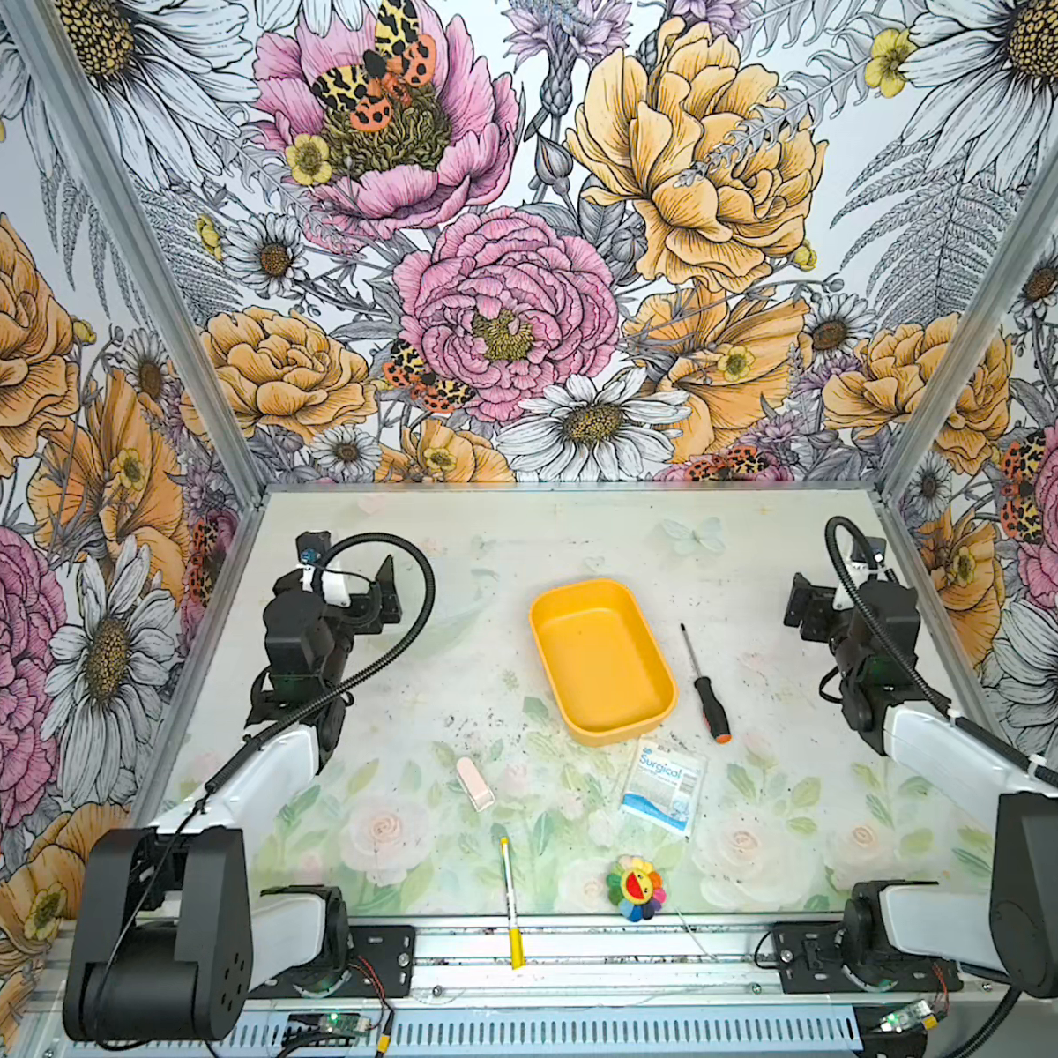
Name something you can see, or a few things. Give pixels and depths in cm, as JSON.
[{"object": "rainbow flower toy", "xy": [633, 884], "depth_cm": 79.5}, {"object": "white blue packet", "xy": [664, 786], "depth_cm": 87.8}, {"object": "yellow white pen", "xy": [517, 942], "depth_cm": 76.6}, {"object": "pink eraser", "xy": [474, 786], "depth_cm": 85.7}]
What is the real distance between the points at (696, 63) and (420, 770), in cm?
93.6
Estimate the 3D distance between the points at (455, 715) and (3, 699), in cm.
51.0
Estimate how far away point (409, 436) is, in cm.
119.4
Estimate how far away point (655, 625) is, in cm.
103.7
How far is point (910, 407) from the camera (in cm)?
115.6
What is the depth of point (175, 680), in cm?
103.4
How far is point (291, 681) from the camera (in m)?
0.67
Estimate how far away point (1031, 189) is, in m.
0.88
